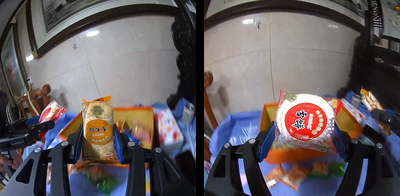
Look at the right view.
Of the round rice cracker pack at 305,120 and the orange box at 346,122, the one nearer the lens is the round rice cracker pack.
Measured from the camera, point 257,28 is 28.9cm away.
The segment joining the round rice cracker pack at 305,120 and point 257,28 has a length of 43.1cm.
